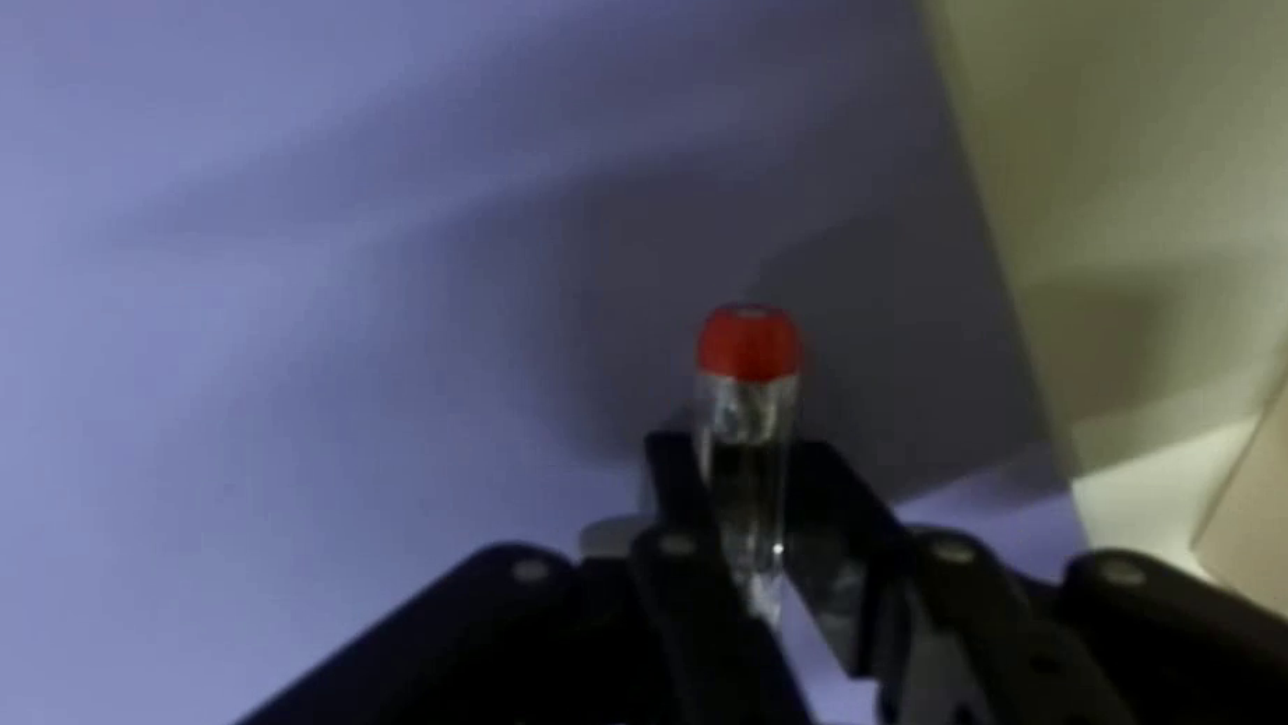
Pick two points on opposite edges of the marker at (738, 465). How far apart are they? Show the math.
True size ≈ 1.3 cm
Edges: (698, 463), (786, 468)
Apparent size = sqrt((786 - 698)^2 + (468 - 463)^2) = 88 px
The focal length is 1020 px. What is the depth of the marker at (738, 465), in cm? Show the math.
Depth = focal length * true size / apparent size = 1020 * 1.3 / 88 = 15.1 cm
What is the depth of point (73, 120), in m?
0.162
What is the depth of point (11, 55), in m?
0.159
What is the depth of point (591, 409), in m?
0.173
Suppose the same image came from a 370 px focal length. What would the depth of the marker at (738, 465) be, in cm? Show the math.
Depth = focal length * true size / apparent size = 370 * 1.3 / 88 = 5.5 cm
